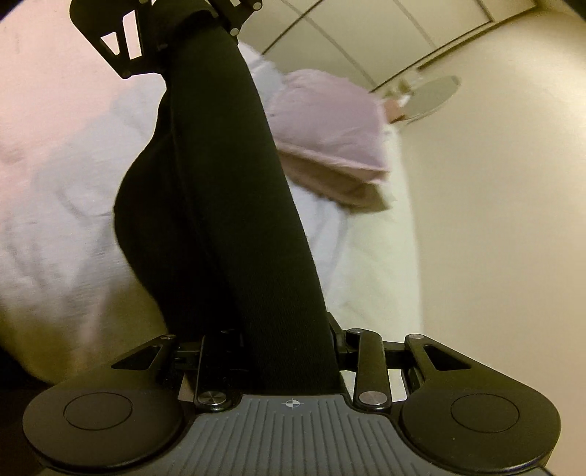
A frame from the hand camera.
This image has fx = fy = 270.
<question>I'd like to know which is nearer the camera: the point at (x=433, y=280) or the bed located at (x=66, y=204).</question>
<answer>bed located at (x=66, y=204)</answer>
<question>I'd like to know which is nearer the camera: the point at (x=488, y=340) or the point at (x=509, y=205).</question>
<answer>point at (x=488, y=340)</answer>
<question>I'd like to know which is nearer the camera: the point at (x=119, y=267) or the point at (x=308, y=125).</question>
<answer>point at (x=119, y=267)</answer>
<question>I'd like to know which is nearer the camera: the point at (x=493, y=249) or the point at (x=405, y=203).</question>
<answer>point at (x=493, y=249)</answer>
